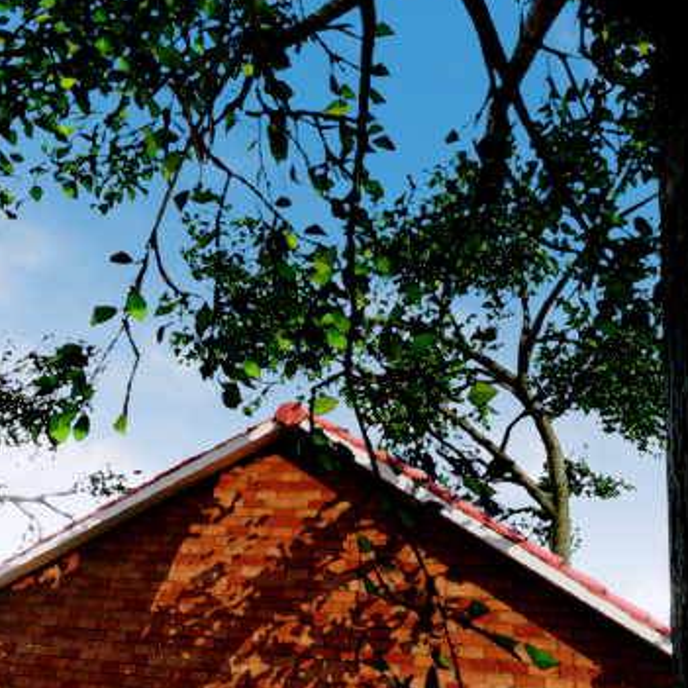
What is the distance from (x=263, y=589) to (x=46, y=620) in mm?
3115

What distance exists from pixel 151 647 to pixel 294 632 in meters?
1.90

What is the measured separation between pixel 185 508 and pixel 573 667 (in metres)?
5.34

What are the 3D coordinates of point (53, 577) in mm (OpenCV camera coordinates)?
(-3937, 3250, 8880)

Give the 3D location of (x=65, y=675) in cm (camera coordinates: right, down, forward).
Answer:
(-348, 423, 808)

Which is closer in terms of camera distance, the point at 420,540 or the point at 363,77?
the point at 363,77

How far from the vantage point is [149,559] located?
8528 mm

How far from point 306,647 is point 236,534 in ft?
5.84

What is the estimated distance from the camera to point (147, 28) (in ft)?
22.8

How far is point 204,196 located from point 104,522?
7312 millimetres

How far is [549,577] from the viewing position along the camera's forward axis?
6.49 m

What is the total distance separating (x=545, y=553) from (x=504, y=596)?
2.24ft

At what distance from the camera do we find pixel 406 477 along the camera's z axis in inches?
321

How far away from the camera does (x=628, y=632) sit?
622 centimetres

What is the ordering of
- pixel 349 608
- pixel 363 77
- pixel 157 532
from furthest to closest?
pixel 157 532
pixel 349 608
pixel 363 77

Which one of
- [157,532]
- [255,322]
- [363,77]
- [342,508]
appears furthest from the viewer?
[157,532]

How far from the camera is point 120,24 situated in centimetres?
685

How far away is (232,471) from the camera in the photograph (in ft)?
28.9

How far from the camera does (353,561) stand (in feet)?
24.9

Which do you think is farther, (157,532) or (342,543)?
(157,532)

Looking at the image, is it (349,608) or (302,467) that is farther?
(302,467)

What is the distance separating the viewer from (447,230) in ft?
54.2

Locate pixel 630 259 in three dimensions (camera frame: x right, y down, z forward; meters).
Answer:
(1.63, -0.47, 3.45)
